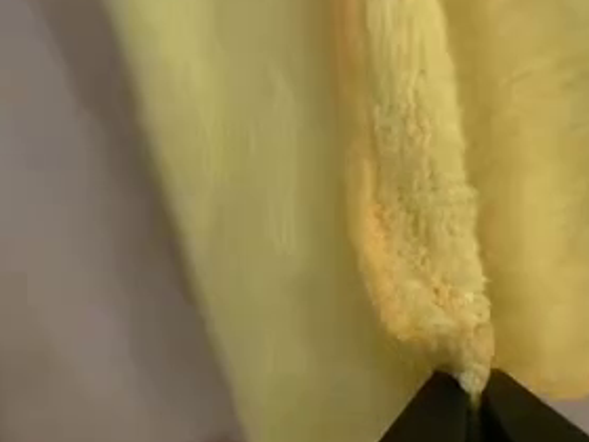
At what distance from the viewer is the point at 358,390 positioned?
0.479 ft

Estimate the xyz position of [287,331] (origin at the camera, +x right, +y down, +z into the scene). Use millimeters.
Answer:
(-1, 25, 154)

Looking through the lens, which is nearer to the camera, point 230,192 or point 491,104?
point 491,104

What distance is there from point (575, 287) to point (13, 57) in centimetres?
13.8

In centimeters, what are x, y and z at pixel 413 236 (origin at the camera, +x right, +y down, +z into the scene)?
(2.3, 0.3, 12.7)

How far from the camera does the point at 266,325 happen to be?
0.512 ft

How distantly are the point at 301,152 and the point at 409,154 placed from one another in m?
0.027

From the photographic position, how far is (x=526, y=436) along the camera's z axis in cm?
7.5

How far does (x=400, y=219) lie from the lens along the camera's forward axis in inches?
5.05

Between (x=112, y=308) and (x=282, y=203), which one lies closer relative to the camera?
(x=282, y=203)

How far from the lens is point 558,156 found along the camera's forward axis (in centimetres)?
12.8

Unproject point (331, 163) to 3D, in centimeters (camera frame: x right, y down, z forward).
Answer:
(0.8, -1.2, 14.3)

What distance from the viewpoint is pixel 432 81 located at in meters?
0.128

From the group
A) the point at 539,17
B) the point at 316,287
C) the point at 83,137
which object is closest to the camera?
the point at 539,17

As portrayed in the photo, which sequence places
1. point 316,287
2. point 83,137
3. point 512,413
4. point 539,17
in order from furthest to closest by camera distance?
point 83,137
point 316,287
point 539,17
point 512,413

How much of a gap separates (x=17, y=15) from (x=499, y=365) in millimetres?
135

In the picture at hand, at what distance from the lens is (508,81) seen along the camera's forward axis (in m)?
0.129

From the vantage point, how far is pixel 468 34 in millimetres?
130

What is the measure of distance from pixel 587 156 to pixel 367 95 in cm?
4.4

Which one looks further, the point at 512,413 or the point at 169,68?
the point at 169,68

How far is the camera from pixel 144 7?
0.516 feet

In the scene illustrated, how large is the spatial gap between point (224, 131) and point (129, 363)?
64mm

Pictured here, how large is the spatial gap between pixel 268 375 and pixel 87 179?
0.063m
